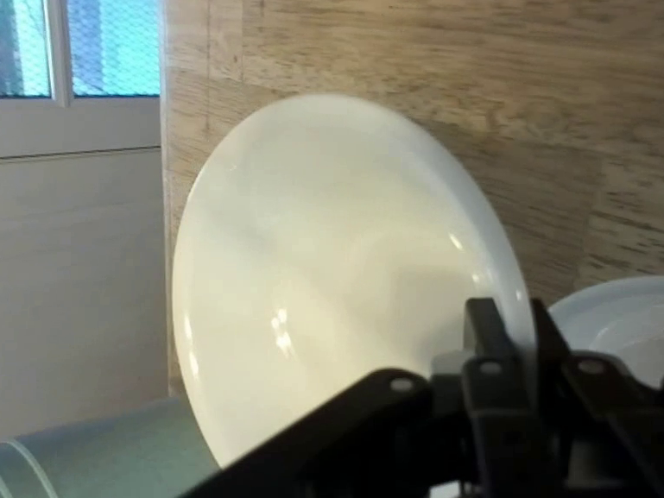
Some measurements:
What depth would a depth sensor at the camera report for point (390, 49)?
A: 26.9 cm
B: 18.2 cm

A: 26.9 cm

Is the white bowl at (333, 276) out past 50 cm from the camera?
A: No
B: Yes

A: No

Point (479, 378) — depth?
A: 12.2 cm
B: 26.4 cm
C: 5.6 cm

A: 12.2 cm

